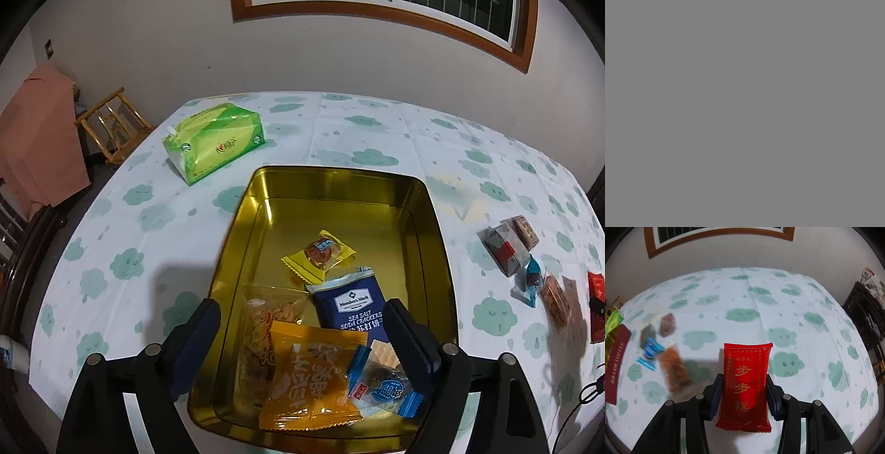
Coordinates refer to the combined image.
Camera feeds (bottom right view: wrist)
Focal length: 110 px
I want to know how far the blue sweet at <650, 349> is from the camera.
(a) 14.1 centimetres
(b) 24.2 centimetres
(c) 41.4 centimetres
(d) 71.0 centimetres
(a)
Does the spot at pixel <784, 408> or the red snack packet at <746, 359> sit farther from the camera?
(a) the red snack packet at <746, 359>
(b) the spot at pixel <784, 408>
(a)
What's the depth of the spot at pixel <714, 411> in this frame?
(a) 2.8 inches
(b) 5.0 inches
(a)
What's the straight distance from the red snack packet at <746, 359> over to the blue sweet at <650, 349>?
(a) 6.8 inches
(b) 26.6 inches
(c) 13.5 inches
(a)
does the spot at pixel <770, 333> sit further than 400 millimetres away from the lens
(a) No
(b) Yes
(a)
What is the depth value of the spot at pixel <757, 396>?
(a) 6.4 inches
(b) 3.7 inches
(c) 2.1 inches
(b)
